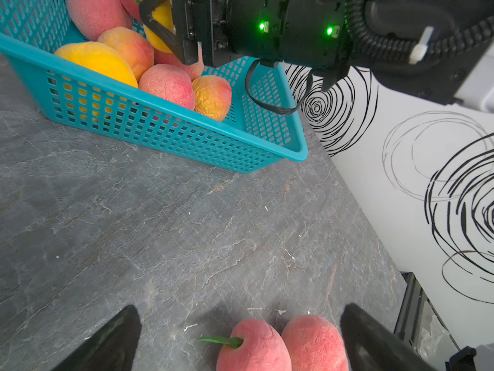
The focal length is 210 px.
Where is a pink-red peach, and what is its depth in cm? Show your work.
Position in the image: (259, 361)
Opposite edges: (220, 350), (286, 350)
Apparent span = 286 − 220 = 66 px
True span ≈ 6.5 cm
Depth = focal length × true span / apparent span = 210 × 6.5 / 66 = 20.7 cm
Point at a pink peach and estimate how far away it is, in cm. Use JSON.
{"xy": [96, 16], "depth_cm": 26.7}
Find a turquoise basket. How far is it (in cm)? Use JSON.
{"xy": [24, 28], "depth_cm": 20.0}
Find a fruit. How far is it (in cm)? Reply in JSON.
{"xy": [312, 339], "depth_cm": 23.9}
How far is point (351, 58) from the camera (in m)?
0.166
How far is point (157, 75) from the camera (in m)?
0.262
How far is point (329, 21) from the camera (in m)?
0.161
